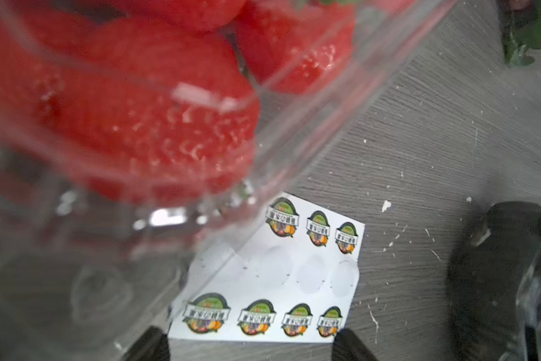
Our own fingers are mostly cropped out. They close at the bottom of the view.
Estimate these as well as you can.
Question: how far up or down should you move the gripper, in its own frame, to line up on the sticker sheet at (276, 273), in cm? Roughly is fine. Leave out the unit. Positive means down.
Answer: 2

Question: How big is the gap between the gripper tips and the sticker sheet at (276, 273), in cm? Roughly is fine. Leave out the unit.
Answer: 6

